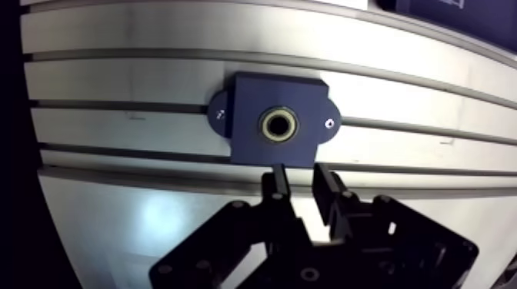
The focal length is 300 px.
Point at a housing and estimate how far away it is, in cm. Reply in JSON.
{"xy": [250, 100], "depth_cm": 23.2}
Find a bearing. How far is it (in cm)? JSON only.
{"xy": [265, 124], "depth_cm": 23.8}
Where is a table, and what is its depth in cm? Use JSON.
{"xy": [115, 84], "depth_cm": 24.5}
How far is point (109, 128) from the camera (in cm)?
26.5
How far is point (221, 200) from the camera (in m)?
0.29
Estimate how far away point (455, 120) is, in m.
0.27
